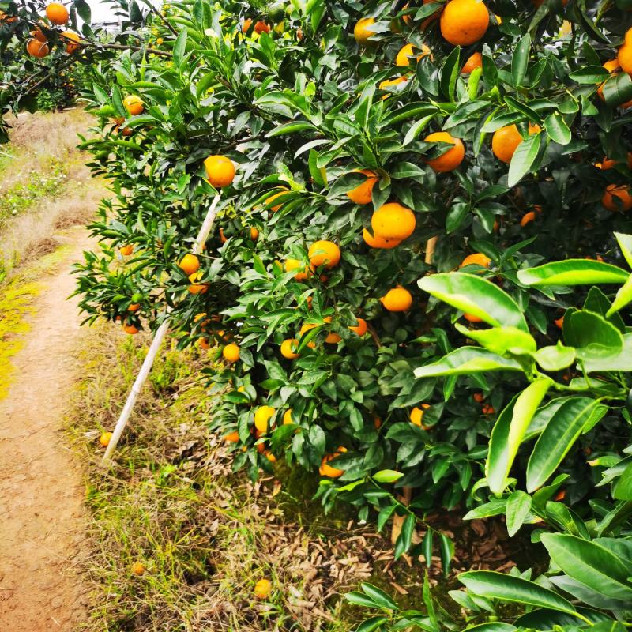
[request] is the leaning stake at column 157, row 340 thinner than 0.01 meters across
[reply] no
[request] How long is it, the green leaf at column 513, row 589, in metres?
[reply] Estimated 0.112 meters.
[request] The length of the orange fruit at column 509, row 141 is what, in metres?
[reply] Roughly 0.065 meters.
